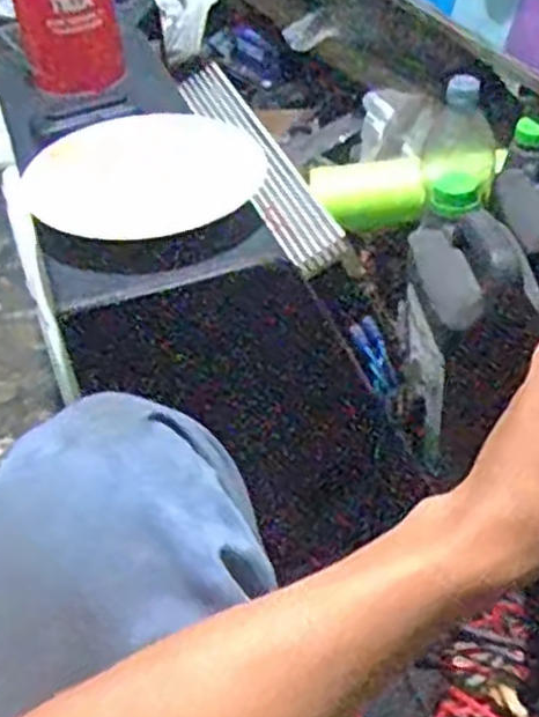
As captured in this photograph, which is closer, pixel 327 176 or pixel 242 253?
pixel 242 253

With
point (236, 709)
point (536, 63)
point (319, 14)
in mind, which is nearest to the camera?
point (236, 709)

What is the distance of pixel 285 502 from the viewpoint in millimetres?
851

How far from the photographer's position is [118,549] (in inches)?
15.85

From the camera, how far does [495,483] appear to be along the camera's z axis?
0.35m

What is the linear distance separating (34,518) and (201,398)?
0.36 metres

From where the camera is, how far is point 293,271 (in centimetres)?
74.9

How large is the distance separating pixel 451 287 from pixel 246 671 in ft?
1.99

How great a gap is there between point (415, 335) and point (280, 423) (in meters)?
0.19

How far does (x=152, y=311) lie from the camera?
701 mm

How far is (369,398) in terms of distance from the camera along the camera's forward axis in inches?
33.13

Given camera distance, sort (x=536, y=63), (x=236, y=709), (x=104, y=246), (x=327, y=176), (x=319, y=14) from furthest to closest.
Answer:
(x=319, y=14), (x=327, y=176), (x=536, y=63), (x=104, y=246), (x=236, y=709)

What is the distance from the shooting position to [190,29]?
158.4 centimetres

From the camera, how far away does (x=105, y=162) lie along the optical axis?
851mm

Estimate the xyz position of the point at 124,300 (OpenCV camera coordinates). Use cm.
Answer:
(-11.0, -4.4, 67.9)

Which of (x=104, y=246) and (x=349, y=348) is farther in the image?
(x=349, y=348)

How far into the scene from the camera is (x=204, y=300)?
0.72m

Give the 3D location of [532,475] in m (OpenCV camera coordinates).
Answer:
(0.102, 0.046, 0.338)

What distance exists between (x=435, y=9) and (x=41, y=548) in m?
0.89

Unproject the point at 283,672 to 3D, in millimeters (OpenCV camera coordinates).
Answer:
(5, 119, 330)

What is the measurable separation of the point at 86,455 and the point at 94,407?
0.02m

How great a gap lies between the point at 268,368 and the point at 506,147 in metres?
0.40
